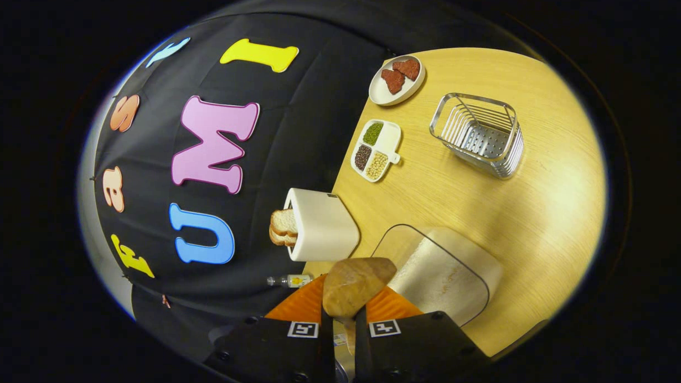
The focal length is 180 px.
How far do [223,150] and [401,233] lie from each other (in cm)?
65.5

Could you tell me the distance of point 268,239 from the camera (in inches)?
28.68

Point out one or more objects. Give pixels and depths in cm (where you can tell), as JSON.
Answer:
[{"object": "small bottle", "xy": [290, 280], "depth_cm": 61.2}, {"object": "spoon", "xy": [353, 286], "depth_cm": 8.3}, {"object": "wire chopstick holder", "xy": [478, 134]}, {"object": "rice container", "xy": [439, 275]}]

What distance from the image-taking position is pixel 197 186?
21.27 inches

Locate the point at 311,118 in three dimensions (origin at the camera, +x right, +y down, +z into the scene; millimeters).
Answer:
(-110, -321, 630)

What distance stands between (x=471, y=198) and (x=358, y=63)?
0.781 metres

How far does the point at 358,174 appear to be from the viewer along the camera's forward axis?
0.524 metres

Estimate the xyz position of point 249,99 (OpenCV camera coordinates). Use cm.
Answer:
(-34.0, -39.4, 51.3)

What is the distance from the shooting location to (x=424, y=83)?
31.5cm

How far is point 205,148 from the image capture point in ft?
1.665

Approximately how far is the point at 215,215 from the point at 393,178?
2.289 ft

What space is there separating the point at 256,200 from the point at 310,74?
62.2 centimetres

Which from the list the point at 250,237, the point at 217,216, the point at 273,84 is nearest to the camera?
the point at 273,84

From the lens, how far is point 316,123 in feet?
2.111

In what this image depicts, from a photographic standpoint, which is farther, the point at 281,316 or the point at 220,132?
the point at 220,132

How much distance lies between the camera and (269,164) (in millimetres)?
632

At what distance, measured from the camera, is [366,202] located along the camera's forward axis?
1.550 ft

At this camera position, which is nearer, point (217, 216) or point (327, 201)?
point (327, 201)
